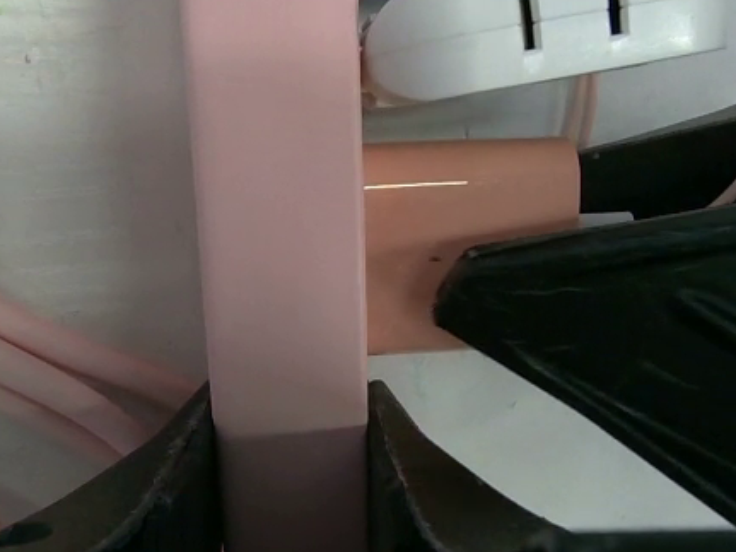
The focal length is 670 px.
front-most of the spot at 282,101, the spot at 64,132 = spot at 282,101
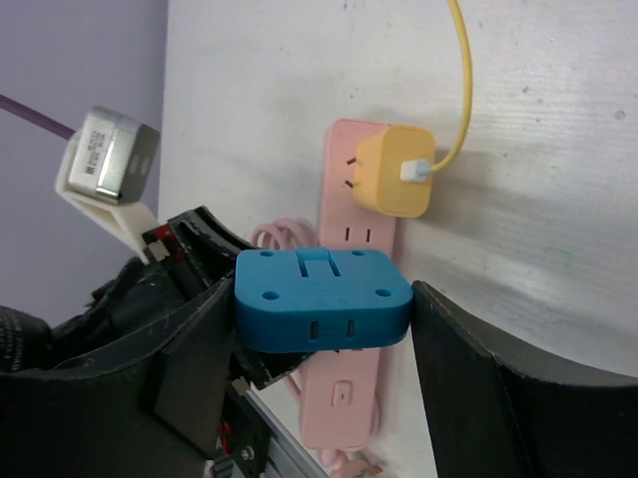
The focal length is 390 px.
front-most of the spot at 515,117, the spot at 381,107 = spot at 515,117
